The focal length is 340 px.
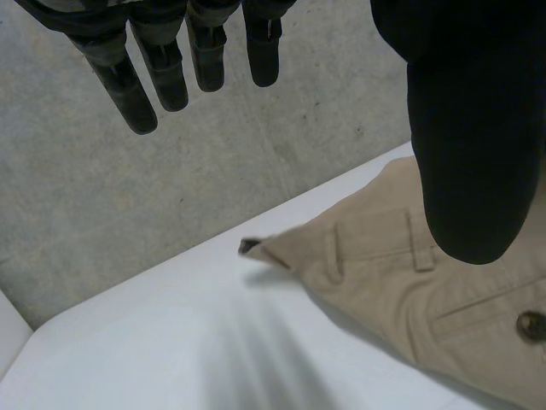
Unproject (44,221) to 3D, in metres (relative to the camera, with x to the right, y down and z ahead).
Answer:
(-0.424, 0.026, 0.614)

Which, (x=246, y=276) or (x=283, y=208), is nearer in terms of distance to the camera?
(x=246, y=276)

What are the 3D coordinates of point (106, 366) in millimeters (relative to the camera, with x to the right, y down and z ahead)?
(-215, 204, 425)

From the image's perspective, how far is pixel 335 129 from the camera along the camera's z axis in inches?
29.43

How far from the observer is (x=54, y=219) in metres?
0.62

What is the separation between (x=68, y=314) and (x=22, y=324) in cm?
7.7

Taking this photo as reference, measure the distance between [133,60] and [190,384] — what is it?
1.781 ft

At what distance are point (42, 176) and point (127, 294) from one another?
262 millimetres

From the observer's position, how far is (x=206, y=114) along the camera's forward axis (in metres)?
0.66

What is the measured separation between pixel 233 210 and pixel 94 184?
0.890 feet

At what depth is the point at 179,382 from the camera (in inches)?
13.85

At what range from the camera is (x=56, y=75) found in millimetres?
572

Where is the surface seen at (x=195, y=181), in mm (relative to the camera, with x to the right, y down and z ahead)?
(-158, -53, 679)

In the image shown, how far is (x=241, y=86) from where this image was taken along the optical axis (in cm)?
66.7

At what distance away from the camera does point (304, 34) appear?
26.85 inches

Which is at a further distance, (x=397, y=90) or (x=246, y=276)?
(x=397, y=90)

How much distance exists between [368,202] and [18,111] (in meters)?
0.60

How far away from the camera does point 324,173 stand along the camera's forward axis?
76.2cm

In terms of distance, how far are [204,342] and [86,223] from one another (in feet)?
1.26

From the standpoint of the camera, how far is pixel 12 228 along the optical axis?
0.60 m
